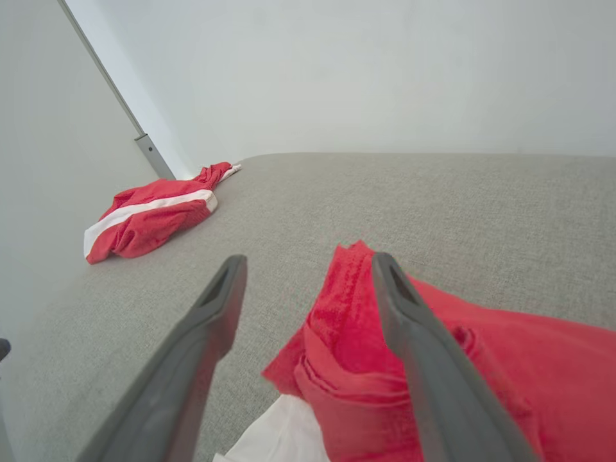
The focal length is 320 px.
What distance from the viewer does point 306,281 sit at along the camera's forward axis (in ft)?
0.811

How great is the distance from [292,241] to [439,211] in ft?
0.437

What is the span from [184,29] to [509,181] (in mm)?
798

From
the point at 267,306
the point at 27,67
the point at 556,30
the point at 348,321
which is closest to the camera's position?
the point at 348,321

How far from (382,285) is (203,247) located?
0.295 metres

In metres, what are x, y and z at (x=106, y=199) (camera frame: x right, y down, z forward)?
(-0.611, -0.094, 0.980)

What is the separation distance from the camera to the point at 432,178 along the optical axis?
318mm

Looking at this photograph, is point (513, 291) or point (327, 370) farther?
point (513, 291)

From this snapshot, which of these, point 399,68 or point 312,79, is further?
point 312,79

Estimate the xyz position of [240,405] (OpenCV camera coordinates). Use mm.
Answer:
(-42, 108, 188)

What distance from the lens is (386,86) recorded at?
539 mm

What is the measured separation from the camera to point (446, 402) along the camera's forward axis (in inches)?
2.28

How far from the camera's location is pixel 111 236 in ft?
1.296

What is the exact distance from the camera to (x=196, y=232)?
0.393 m

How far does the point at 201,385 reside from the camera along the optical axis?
0.227ft

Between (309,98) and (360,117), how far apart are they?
0.395ft

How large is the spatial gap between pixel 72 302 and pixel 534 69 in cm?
65.7

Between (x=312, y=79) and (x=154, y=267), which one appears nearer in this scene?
(x=154, y=267)

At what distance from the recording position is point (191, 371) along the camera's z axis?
0.219 feet

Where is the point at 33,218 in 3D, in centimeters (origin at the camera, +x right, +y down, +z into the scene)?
(-74.0, -3.4, 85.7)

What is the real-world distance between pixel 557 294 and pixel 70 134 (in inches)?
44.43

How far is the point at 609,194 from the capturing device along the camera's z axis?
8.60 inches

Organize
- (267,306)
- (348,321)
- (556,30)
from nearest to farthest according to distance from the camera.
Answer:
(348,321), (267,306), (556,30)
